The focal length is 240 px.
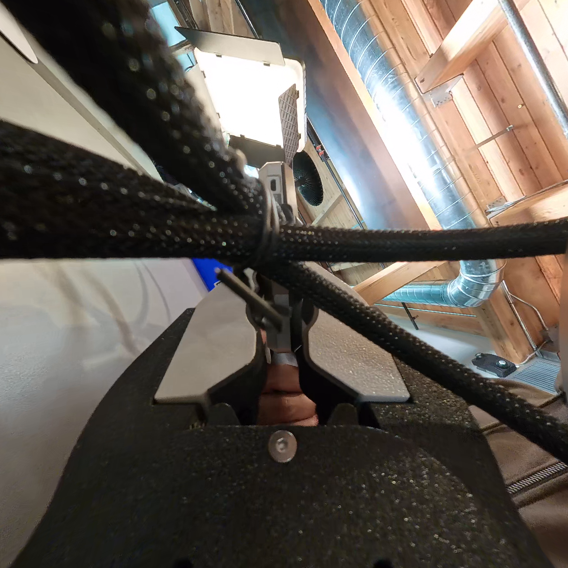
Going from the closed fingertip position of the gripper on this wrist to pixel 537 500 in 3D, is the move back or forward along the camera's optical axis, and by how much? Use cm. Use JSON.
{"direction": "forward", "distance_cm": 5.1}

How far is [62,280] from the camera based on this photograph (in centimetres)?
13.4

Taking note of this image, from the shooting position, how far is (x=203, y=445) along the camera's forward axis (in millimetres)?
50

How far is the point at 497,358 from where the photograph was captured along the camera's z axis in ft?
6.955

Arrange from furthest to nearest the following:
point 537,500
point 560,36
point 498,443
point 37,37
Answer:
point 560,36 → point 498,443 → point 537,500 → point 37,37

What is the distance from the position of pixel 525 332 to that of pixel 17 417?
2.951 meters

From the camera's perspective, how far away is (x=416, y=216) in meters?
2.260

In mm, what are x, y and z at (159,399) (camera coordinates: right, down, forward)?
(-33, 30, 62)

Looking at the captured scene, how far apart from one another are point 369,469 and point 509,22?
2017mm

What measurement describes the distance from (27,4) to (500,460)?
1.241 ft

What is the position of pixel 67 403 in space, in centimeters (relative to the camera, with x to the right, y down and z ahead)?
(-9.1, 5.0, 10.1)

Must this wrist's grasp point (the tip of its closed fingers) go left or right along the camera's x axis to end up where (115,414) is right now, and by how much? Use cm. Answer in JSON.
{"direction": "left", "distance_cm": 4.1}

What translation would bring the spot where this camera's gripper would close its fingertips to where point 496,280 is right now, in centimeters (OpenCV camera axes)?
(151.5, -1.2, 155.3)

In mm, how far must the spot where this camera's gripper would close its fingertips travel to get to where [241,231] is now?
92

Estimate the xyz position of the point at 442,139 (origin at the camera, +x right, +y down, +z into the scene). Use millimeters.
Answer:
(1079, -981, 1621)

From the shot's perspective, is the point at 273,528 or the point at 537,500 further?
the point at 537,500

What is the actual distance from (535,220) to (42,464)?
240.3 centimetres

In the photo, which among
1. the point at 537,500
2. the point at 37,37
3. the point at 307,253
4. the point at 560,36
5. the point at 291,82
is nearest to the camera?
the point at 37,37

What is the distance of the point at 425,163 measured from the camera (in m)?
1.666

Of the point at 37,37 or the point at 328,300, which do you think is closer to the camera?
the point at 37,37

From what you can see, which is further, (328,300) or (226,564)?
(328,300)

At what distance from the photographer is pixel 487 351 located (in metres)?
2.423

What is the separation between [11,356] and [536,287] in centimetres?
307.8

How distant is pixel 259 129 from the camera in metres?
0.666

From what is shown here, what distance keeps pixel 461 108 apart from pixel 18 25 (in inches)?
109.72

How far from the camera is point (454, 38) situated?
1521 mm

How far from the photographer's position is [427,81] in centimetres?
179.2
